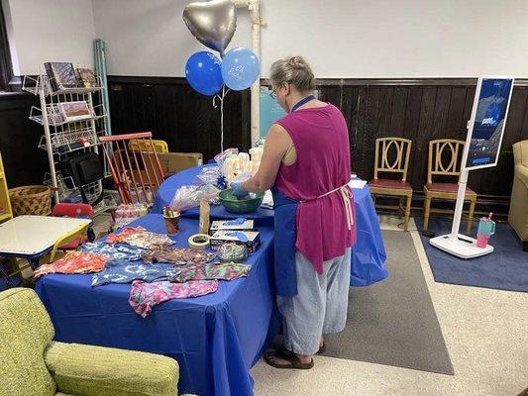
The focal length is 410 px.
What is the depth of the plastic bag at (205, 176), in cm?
276.2
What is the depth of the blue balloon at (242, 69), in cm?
317.6
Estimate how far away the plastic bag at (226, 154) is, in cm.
286.3
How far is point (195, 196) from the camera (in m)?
2.326
